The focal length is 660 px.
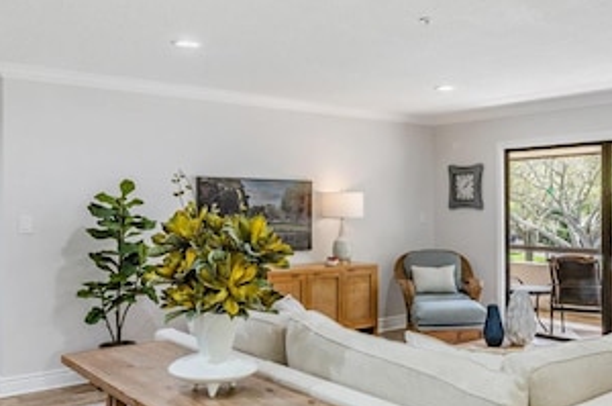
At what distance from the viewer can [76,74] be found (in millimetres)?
5002

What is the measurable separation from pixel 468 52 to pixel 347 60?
80 centimetres

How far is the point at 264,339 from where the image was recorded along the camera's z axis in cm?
245

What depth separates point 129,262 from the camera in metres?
4.79

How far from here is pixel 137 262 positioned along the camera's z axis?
4.78m

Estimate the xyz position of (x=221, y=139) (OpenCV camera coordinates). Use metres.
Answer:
(-0.68, -0.53, 5.73)

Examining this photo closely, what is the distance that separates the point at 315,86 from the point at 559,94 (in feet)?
6.88

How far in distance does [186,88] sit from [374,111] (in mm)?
1943

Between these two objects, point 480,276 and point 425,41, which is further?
point 480,276

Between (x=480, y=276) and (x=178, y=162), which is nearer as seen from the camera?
(x=178, y=162)

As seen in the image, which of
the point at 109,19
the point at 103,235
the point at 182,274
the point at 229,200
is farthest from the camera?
the point at 229,200

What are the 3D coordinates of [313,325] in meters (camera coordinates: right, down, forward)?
(0.03, 0.44, 2.34)

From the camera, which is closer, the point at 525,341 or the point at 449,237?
the point at 525,341

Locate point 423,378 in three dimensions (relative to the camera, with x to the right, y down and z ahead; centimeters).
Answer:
(34, 50, 181)

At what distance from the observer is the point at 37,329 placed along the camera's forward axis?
16.1ft

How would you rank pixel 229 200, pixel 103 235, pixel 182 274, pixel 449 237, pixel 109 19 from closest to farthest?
pixel 182 274, pixel 109 19, pixel 103 235, pixel 229 200, pixel 449 237

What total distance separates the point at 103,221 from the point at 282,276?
153 centimetres

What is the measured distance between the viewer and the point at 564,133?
575 centimetres

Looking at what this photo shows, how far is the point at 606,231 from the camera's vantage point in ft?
17.9

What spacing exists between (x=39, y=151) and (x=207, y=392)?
336 cm

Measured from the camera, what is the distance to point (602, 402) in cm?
179

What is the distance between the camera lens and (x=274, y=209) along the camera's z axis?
5986mm

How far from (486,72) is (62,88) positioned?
3034mm
